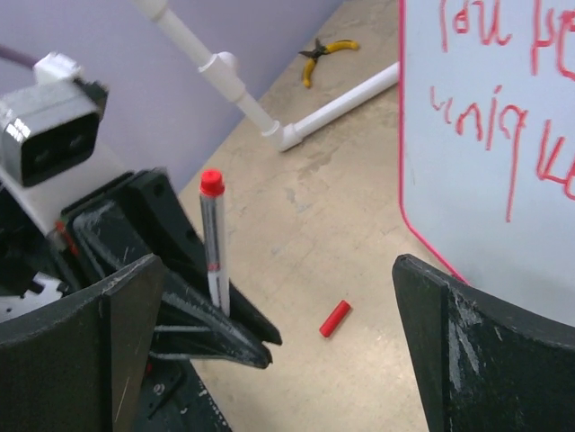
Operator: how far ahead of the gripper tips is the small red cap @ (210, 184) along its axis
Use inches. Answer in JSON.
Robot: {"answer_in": 1.4}
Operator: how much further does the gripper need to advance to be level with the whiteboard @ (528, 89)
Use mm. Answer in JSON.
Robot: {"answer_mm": 111}
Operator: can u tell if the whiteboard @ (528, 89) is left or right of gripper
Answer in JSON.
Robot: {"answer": "right"}
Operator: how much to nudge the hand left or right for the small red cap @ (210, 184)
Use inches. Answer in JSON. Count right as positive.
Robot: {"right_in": -1.1}
